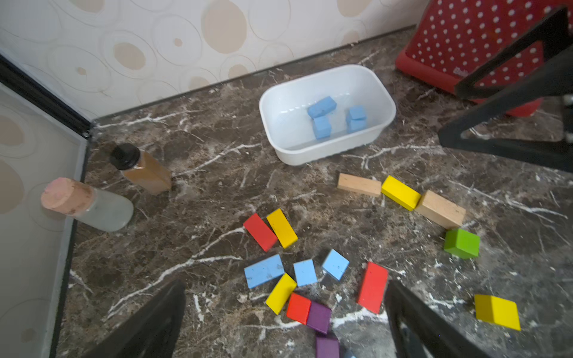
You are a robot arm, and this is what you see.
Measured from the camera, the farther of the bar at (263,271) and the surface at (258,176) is the surface at (258,176).
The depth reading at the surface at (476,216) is 33.9 centimetres.
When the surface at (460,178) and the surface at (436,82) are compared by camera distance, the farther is the surface at (436,82).
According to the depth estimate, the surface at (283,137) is 43.8 centimetres from the camera.
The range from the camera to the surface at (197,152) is 44.3 centimetres.
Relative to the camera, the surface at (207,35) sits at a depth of 47.0 centimetres.
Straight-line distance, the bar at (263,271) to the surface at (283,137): 25.5 centimetres.
